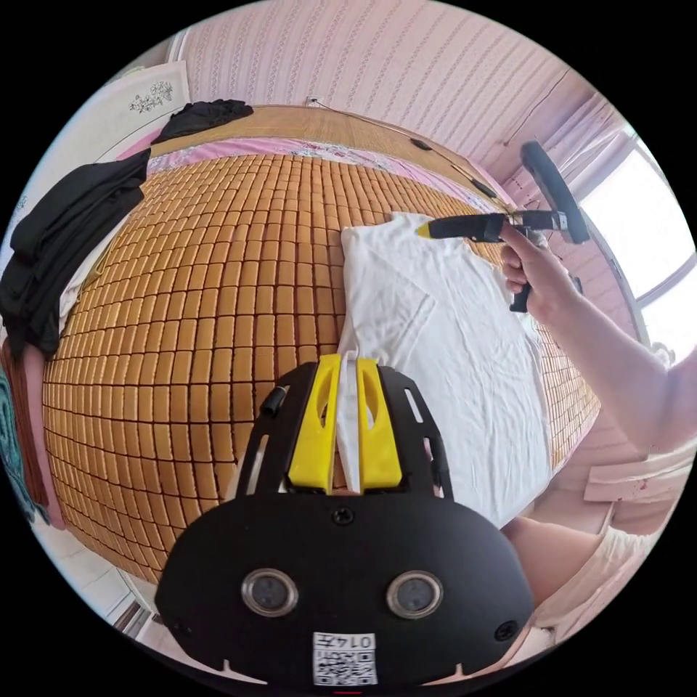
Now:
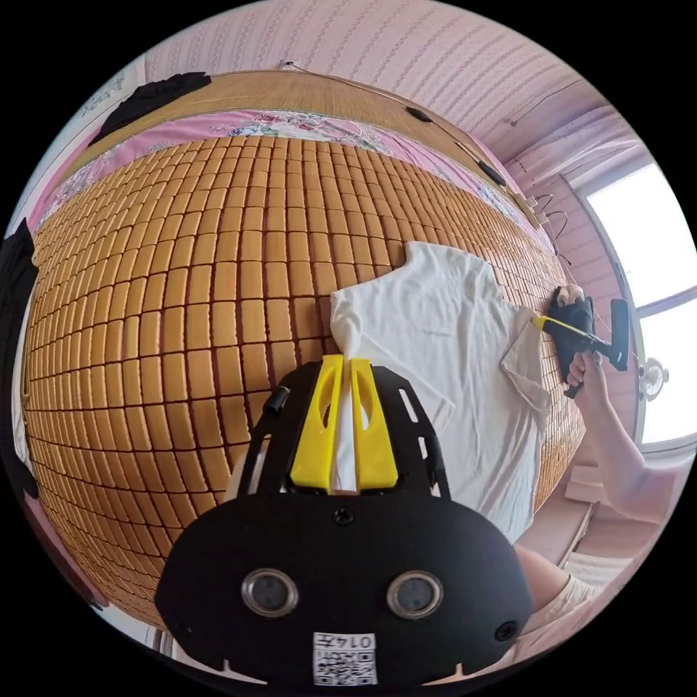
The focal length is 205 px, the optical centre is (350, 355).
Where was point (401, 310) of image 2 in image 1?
[405, 249]
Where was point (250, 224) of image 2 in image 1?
[317, 201]
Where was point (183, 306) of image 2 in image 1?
[282, 227]
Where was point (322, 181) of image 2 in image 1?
[355, 187]
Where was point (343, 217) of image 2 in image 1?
[369, 205]
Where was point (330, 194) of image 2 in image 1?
[360, 194]
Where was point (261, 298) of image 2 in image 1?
[327, 230]
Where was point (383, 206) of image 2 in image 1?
[392, 202]
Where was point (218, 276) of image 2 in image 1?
[303, 218]
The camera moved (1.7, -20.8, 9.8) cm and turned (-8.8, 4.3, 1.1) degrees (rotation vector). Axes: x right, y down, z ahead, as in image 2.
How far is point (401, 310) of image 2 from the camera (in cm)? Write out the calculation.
Same point in image 1: (405, 249)
Lens distortion: too large to triangulate
Depth by eye ≈ 23.3 cm
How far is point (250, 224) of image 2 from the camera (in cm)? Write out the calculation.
Same point in image 1: (317, 201)
Lens distortion: too large to triangulate
Depth by eye ≈ 18.5 cm
